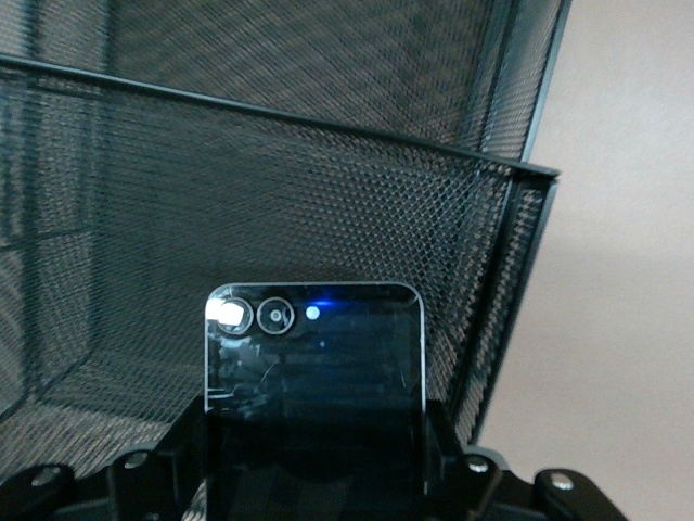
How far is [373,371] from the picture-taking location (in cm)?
14.0

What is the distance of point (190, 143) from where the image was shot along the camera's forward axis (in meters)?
0.278

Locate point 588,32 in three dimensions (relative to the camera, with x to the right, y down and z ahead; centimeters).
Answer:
(15.4, -14.8, 26.8)

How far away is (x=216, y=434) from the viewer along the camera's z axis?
0.138 m

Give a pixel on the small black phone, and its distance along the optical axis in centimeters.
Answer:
(312, 353), 14.0 centimeters

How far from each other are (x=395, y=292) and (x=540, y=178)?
2.66 inches

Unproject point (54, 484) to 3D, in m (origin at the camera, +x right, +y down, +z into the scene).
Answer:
(-0.071, 0.053, 0.100)

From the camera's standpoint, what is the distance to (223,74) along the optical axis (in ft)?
0.892

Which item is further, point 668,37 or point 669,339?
point 669,339

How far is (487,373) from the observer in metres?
0.178

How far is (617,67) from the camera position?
273mm

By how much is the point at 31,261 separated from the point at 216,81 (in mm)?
155

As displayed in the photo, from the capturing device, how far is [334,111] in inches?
10.91

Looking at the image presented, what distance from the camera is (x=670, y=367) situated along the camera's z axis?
12.76 inches

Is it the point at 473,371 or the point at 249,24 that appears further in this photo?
the point at 249,24

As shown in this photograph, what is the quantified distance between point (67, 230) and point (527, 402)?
355 millimetres

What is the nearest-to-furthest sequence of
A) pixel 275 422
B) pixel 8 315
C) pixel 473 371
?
pixel 275 422
pixel 473 371
pixel 8 315

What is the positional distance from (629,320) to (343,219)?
0.230 meters
